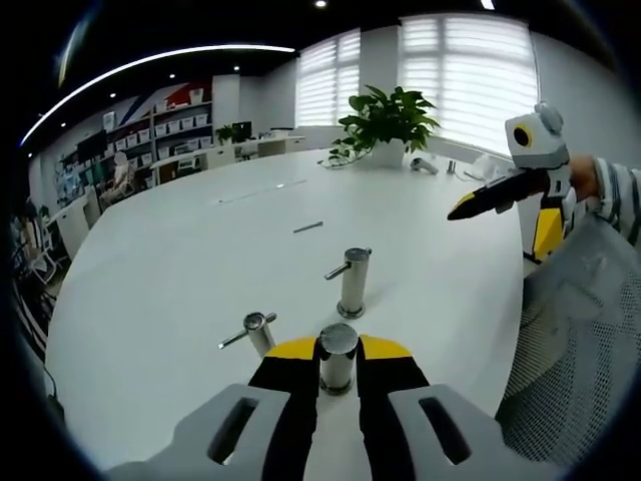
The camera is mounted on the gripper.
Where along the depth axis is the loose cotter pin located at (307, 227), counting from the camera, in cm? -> I'd say 34.0 centimeters.
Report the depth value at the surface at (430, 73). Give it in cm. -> Around 170.5 centimeters.
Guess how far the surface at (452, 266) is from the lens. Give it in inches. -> Around 10.3 inches.
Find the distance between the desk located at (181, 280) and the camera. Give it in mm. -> That's 217 millimeters.
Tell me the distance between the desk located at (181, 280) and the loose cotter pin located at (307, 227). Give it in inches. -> ~8.2 inches
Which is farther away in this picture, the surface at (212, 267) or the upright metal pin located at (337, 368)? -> Looks like the surface at (212, 267).
